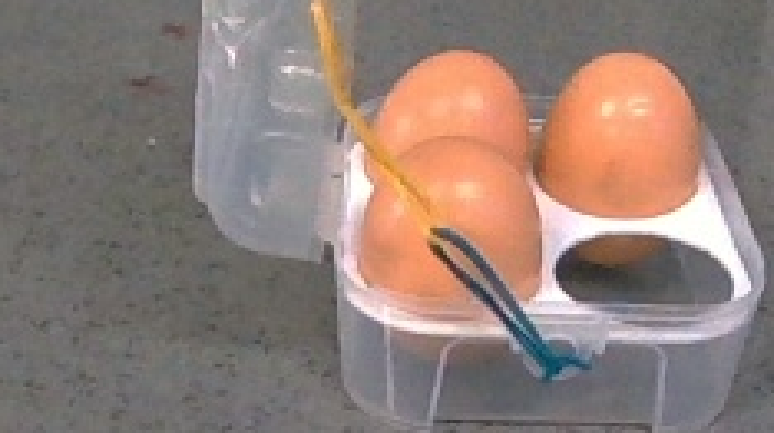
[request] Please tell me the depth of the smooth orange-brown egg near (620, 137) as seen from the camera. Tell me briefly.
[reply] 32.2 cm.
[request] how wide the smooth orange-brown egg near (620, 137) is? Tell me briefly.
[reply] 3.8 cm or so.
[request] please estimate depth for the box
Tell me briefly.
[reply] It's 28.8 cm away.
